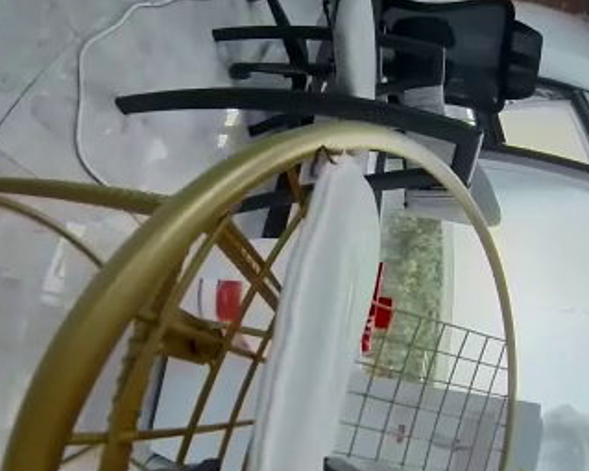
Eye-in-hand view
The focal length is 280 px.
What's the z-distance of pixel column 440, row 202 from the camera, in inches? 19.8 inches
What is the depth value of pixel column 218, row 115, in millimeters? 813 millimeters
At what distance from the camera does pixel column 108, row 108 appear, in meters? 0.464 meters
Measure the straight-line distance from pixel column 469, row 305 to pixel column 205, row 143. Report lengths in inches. 47.0 inches
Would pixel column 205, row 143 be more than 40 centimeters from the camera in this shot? yes
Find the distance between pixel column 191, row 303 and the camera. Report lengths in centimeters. 50.0 centimeters
